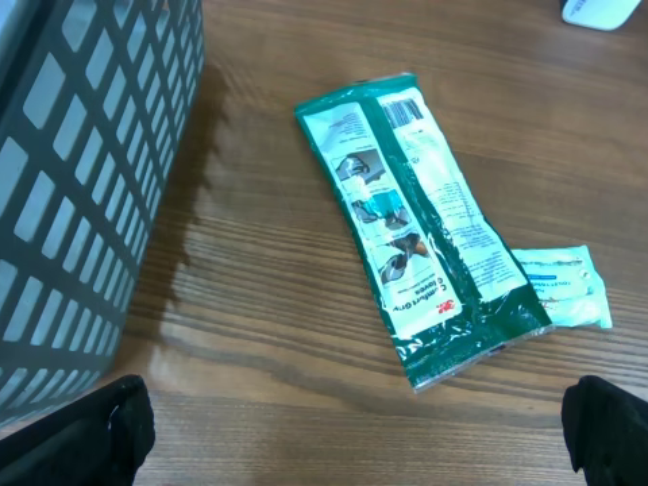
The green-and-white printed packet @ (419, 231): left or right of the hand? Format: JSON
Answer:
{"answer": "right"}
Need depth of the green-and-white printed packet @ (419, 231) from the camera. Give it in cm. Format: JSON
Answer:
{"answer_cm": 39.9}
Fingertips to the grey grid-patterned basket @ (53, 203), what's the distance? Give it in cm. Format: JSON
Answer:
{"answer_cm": 17.9}
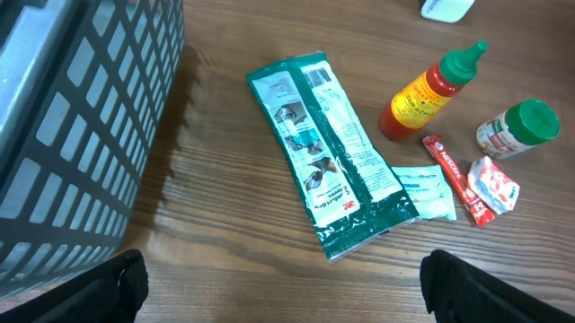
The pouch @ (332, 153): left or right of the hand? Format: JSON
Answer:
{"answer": "right"}
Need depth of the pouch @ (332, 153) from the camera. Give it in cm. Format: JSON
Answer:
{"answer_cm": 40.3}
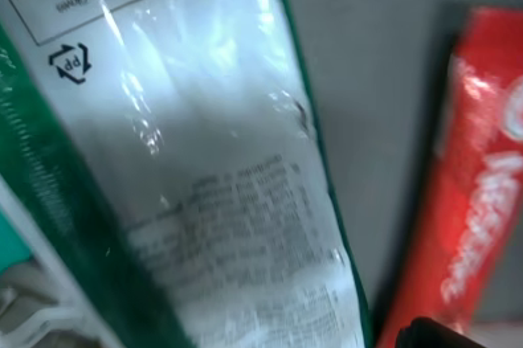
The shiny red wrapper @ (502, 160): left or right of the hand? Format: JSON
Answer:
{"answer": "right"}
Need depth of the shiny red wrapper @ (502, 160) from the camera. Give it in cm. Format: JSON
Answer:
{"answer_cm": 11.5}
